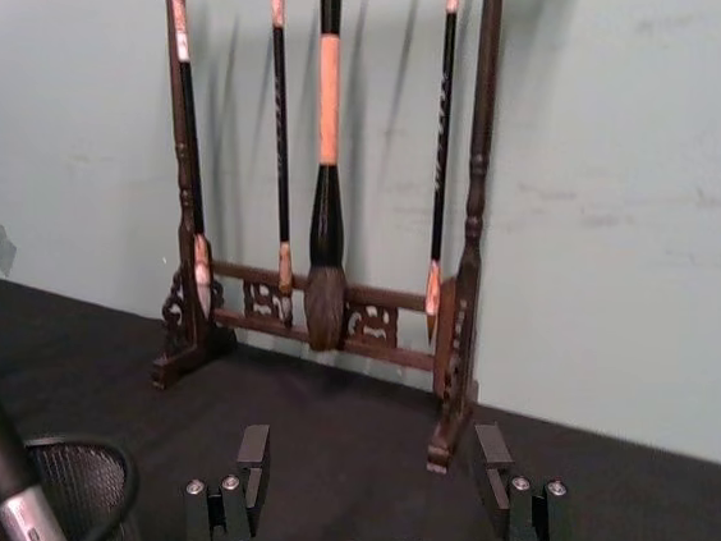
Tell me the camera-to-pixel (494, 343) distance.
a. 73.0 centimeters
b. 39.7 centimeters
b. 39.7 centimeters

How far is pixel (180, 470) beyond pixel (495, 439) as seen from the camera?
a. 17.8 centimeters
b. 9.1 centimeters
a. 17.8 centimeters

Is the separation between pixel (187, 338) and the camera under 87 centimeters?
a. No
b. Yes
b. Yes

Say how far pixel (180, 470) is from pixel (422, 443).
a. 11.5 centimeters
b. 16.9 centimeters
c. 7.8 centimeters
b. 16.9 centimeters

